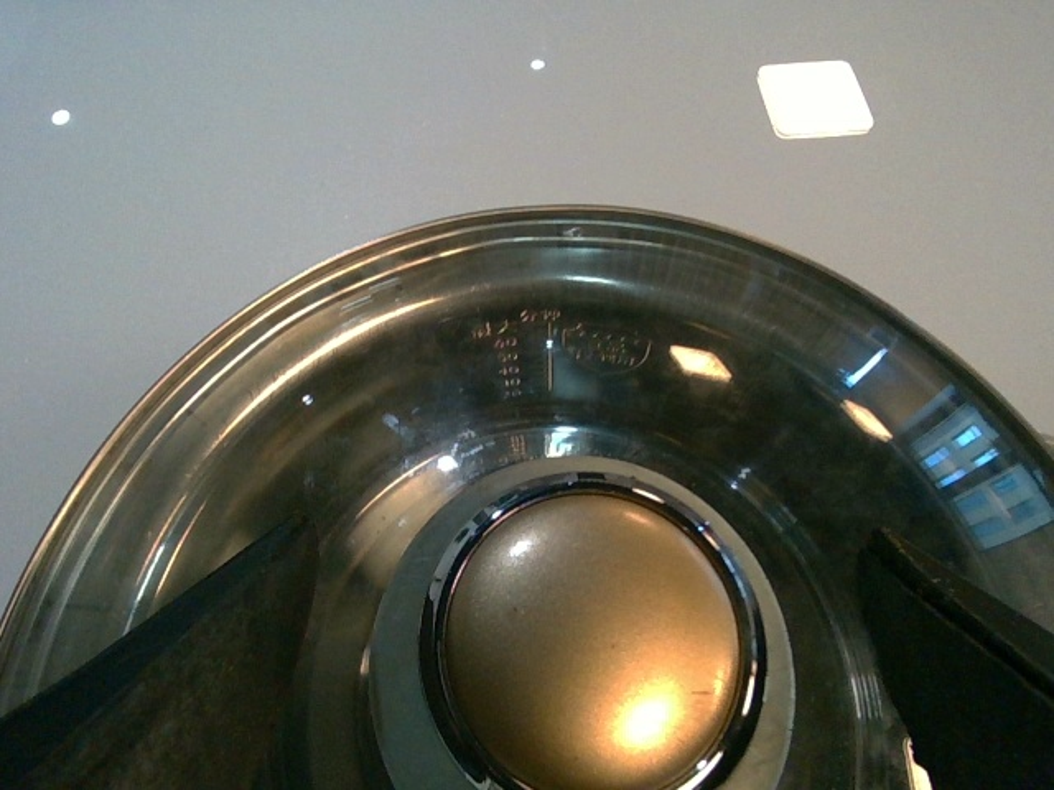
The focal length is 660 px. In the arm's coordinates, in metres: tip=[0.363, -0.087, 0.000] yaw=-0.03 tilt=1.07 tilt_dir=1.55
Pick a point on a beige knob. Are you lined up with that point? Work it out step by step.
Beige knob: pixel (593, 650)
Spot straight below the gripper: (583, 542)
Offset right in the image ≈ 0.000 m
Offset up in the image ≈ -0.017 m
Image right, in the arm's axes = (cos(yaw), sin(yaw)) = (cos(-0.03), sin(-0.03)) = (1.000, -0.030)
Image up, in the arm's axes = (-sin(yaw), cos(yaw)) = (0.030, 1.000)
Move = offset right × image right + offset up × image up = 0.000 × (1.000, -0.030) + (-0.017) × (0.030, 1.000) = (-0.001, -0.017) m
Target = tip + move = (0.363, -0.087) + (-0.001, -0.017) = (0.362, -0.104) m
Distance to move = √((-0.001)² + (-0.017)²) = 0.017 m
Lined up (within 0.02 m)? 0.017 < 0.02, so yes
